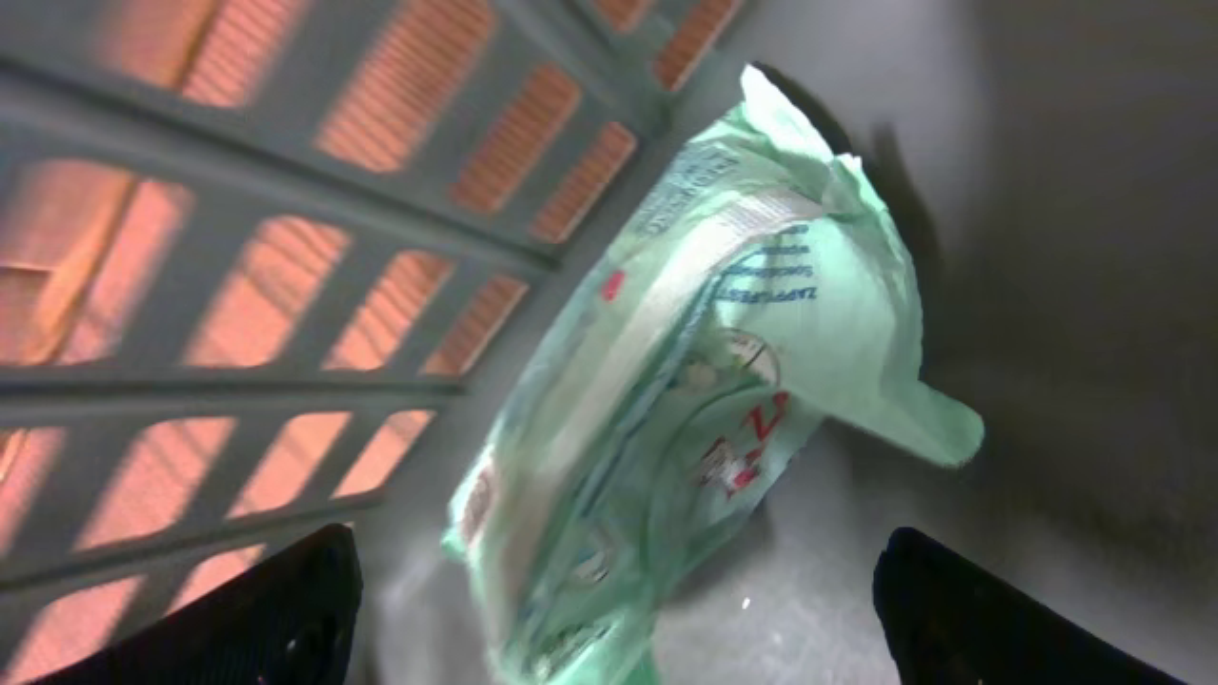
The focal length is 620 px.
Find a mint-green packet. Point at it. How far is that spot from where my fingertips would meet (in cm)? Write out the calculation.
Where the fingertips would meet: at (608, 562), depth ~ 9.5 cm
Mint-green packet: at (733, 333), depth ~ 9.4 cm
Forward = object depth - fingertip depth = 9.4 - 9.5 = -0.1 cm
Right of the fingertips ~ 1.9 cm
Down from the fingertips ~ -3.5 cm
Total distance = sqrt(forward**2 + right**2 + down**2) = sqrt((-0.1)**2 + 1.9**2 + (-3.5)**2) = 4.0 cm
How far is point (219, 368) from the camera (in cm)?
8.8
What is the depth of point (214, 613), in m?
0.069
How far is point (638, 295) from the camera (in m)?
0.099
